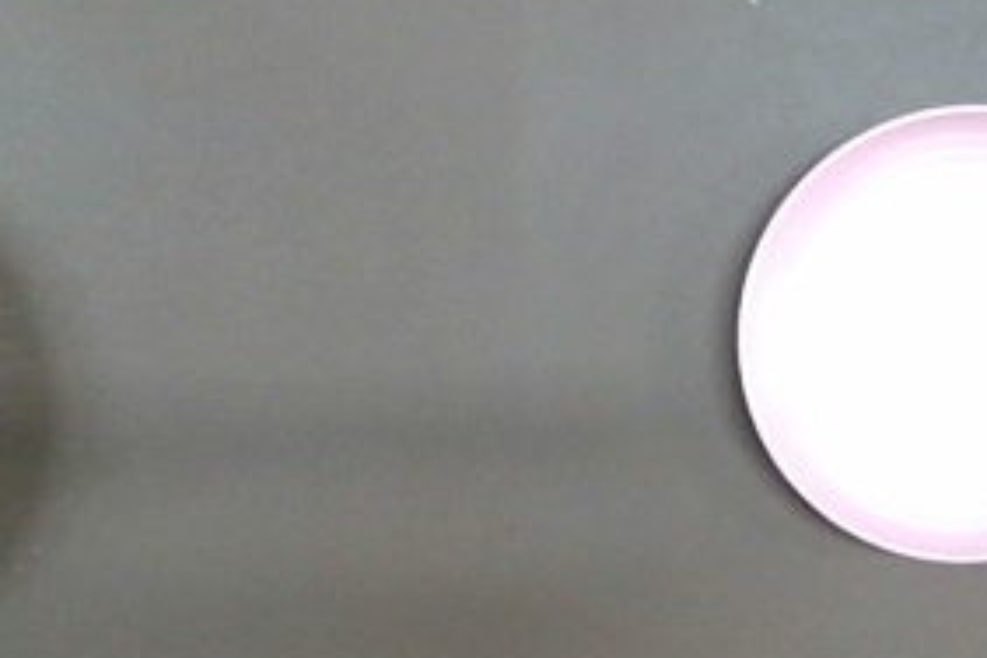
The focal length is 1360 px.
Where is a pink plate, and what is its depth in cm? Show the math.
Location: (971, 299)
Edges: (969, 106), (969, 561)
Size in the image = 561 - 106 = 455 px
Physical size ≈ 19.7 cm
Depth = focal length · physical size / size in the image = 1360 · 19.7 / 455 = 58.9 cm
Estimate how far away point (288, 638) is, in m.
0.647
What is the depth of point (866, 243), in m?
0.589
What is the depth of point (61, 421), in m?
0.642
